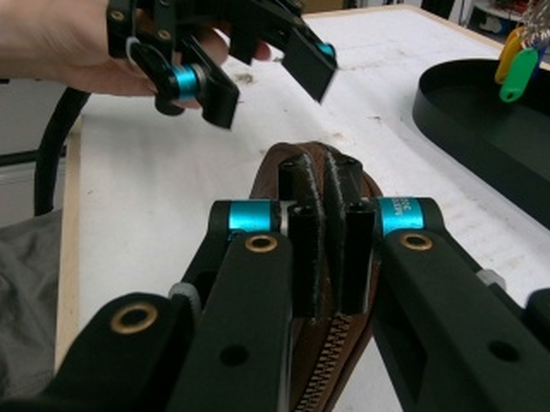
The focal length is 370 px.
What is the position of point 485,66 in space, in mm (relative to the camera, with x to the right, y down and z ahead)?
(215, -143, 372)

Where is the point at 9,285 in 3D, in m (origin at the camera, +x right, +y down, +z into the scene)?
(-0.229, 0.069, 0.326)

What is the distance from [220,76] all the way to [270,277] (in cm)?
13.0

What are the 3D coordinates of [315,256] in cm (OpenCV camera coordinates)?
(1.0, 1.2, 9.0)

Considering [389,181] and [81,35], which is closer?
[81,35]

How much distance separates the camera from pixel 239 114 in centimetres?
35.4

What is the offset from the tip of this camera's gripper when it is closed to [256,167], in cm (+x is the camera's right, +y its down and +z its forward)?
(-2.6, -3.9, 18.2)

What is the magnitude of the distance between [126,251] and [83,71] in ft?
0.45

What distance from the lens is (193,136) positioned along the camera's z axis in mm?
327

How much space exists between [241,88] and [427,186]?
0.22 metres

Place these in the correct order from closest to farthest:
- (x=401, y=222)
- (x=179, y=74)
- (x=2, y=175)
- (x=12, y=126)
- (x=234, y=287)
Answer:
(x=234, y=287) < (x=401, y=222) < (x=179, y=74) < (x=2, y=175) < (x=12, y=126)

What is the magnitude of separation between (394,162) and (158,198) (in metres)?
0.18

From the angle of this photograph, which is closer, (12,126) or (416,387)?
(416,387)

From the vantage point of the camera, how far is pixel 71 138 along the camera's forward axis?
0.33 metres

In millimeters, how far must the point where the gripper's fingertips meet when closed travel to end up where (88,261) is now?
170

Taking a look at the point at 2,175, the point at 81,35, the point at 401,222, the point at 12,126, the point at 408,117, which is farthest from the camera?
the point at 12,126

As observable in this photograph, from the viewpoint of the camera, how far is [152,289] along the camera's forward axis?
0.21 metres

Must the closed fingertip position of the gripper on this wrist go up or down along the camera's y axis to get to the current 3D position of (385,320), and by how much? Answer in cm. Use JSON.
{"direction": "down", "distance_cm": 1.7}

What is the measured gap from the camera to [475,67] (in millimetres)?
374

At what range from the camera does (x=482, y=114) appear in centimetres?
34.9

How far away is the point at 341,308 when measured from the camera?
0.10 m

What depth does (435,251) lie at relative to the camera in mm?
72

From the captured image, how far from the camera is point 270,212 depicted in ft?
0.30

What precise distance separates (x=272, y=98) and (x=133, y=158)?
15.1cm

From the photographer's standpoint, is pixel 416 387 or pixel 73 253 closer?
pixel 416 387

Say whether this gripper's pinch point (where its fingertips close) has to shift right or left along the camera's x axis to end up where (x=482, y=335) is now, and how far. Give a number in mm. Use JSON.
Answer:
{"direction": "right", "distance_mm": 17}

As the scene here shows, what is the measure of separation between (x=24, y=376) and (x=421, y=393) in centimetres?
30.7
